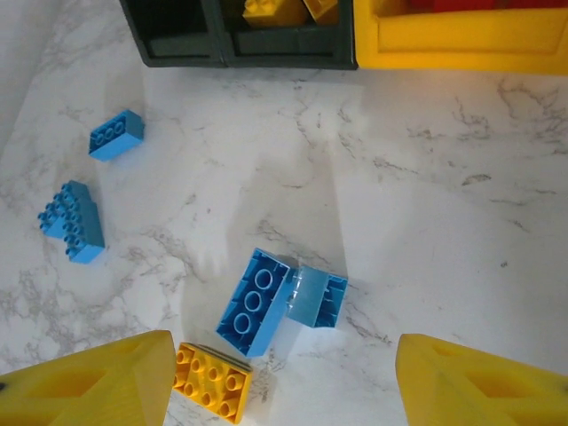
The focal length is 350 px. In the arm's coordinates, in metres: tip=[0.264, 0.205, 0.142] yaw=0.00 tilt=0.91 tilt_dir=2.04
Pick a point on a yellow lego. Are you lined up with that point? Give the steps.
Yellow lego: at (211, 382)
Where the gripper would land, going straight down: (399, 348)
Error right in the picture ≈ -0.119 m
Error up in the picture ≈ -0.023 m
Picture right, in the arm's axes = (cos(yaw), sin(yaw)) = (cos(0.00), sin(0.00)) = (1.000, 0.000)
Picture up, in the arm's axes = (-sin(yaw), cos(yaw)) = (0.000, 1.000)
Move = error right × picture right + error up × picture up = -0.119 × (1.000, 0.000) + (-0.023) × (0.000, 1.000) = (-0.119, -0.023) m
New position = tip + move = (0.264, 0.205) + (-0.119, -0.023) = (0.145, 0.182) m
Length of the move = √((-0.119)² + (-0.023)²) = 0.121 m
Lined up (within 0.02 m)? 0.121 ≥ 0.02, so no
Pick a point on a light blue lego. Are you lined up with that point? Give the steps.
Light blue lego: at (319, 297)
Where the gripper would land, going straight down: (399, 348)
Error right in the picture ≈ -0.033 m
Error up in the picture ≈ 0.027 m
Picture right, in the arm's axes = (cos(yaw), sin(yaw)) = (cos(0.00), sin(0.00)) = (1.000, 0.000)
Picture up, in the arm's axes = (-sin(yaw), cos(yaw)) = (0.000, 1.000)
Move = error right × picture right + error up × picture up = -0.033 × (1.000, 0.000) + 0.027 × (0.000, 1.000) = (-0.033, 0.027) m
New position = tip + move = (0.264, 0.205) + (-0.033, 0.027) = (0.231, 0.232) m
Length of the move = √((-0.033)² + 0.027²) = 0.043 m
Lined up (within 0.02 m)? 0.043 ≥ 0.02, so no
